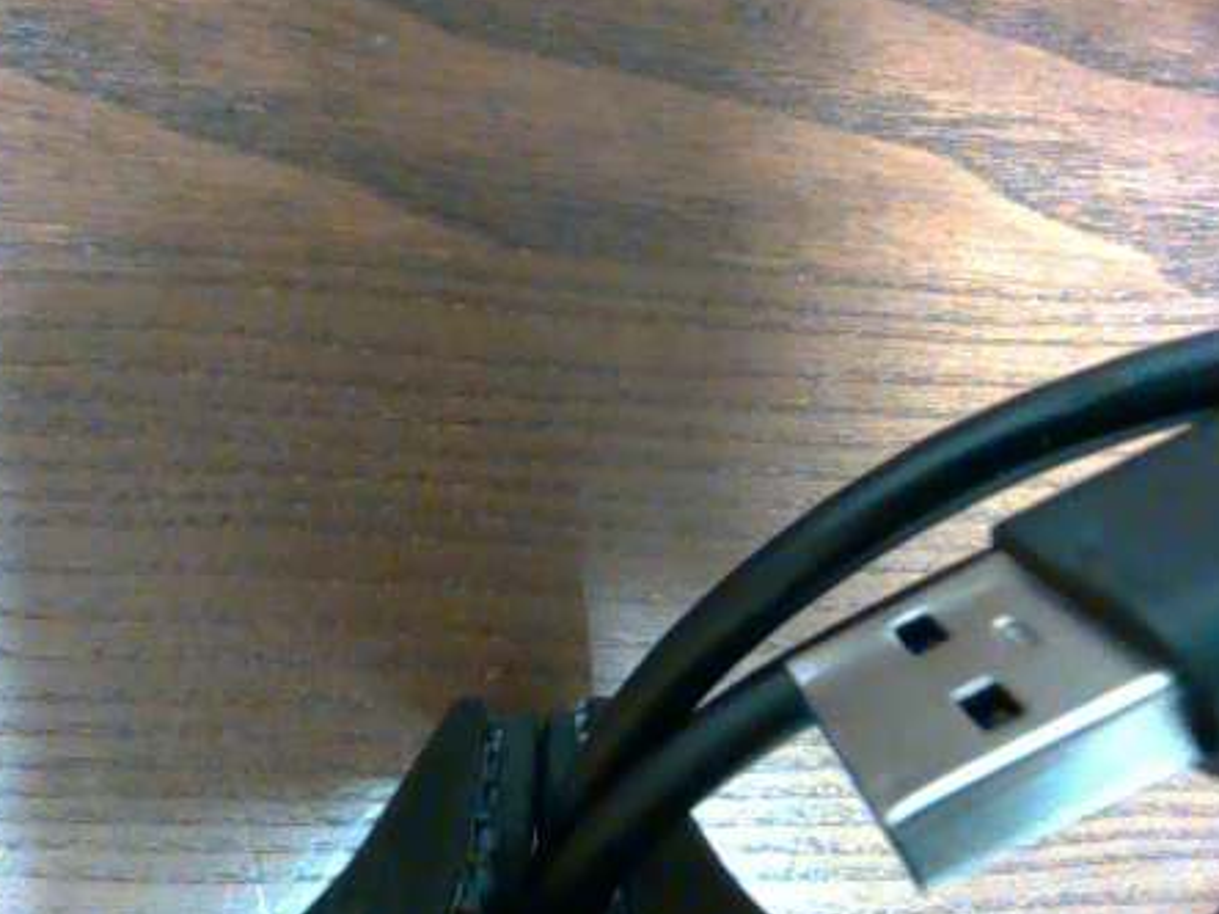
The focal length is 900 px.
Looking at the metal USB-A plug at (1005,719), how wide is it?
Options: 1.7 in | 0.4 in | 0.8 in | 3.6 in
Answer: 0.8 in
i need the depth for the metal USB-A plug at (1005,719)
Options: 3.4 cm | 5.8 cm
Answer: 5.8 cm
